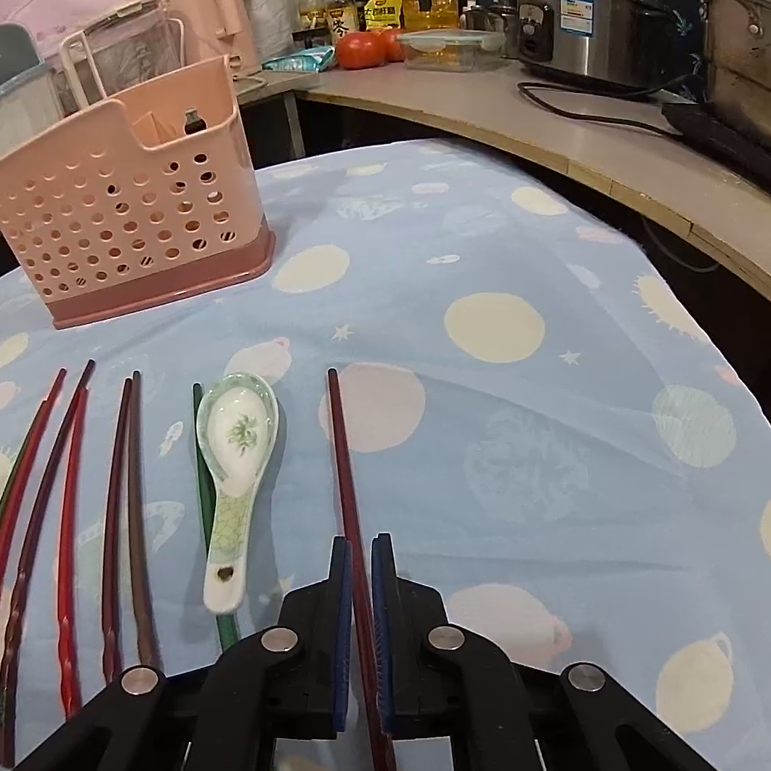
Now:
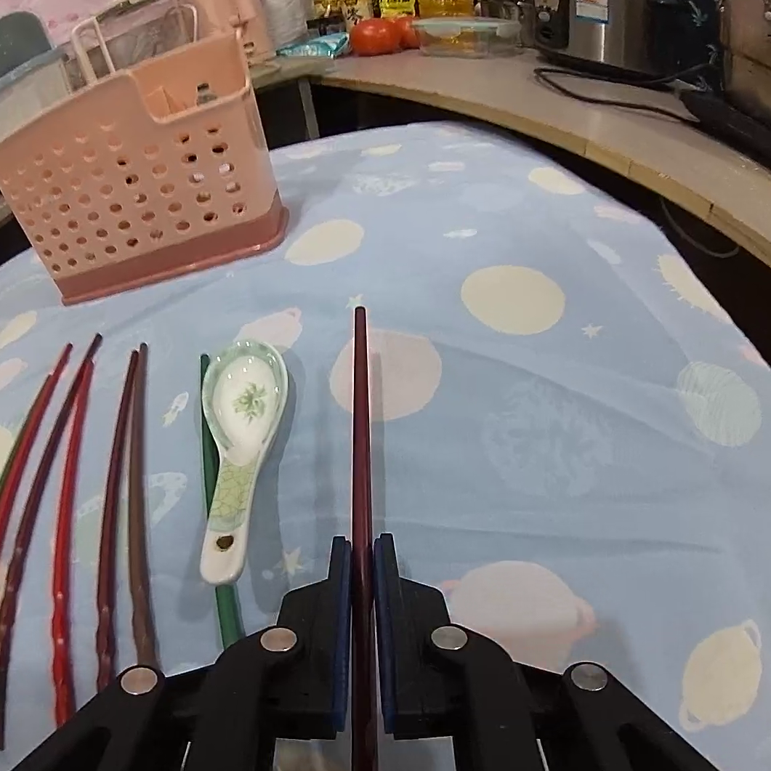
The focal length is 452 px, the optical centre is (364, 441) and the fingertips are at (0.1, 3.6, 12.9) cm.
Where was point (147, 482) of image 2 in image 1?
[146, 511]
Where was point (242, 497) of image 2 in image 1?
[239, 529]
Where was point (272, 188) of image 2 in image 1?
[259, 214]
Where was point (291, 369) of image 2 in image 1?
[282, 401]
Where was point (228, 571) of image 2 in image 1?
[230, 601]
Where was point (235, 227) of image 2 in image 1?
[223, 253]
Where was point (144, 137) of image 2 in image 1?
[134, 165]
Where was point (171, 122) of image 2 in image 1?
[160, 150]
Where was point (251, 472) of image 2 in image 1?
[247, 504]
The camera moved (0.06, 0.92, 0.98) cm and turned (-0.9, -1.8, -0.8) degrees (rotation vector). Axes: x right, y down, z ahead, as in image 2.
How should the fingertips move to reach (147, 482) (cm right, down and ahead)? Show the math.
In image 1: (146, 511)
Lens distortion: too large to triangulate
Depth by eye: about 17.6 cm
Right of the camera: about -9.2 cm
Down from the camera: about 1.8 cm
From the fingertips = (right, down, depth) - fingertips = (-9.2, 1.8, 17.6) - (0.1, 3.6, 12.9) = (-9.3, -1.8, 4.7) cm
Between the fingers? no
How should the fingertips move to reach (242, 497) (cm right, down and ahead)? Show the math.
In image 1: (239, 529)
Lens distortion: too large to triangulate
Depth by eye: about 13.9 cm
Right of the camera: about -3.9 cm
Down from the camera: about 1.8 cm
From the fingertips = (right, down, depth) - fingertips = (-3.9, 1.8, 13.9) - (0.1, 3.6, 12.9) = (-4.0, -1.8, 1.0) cm
Between the fingers? maybe
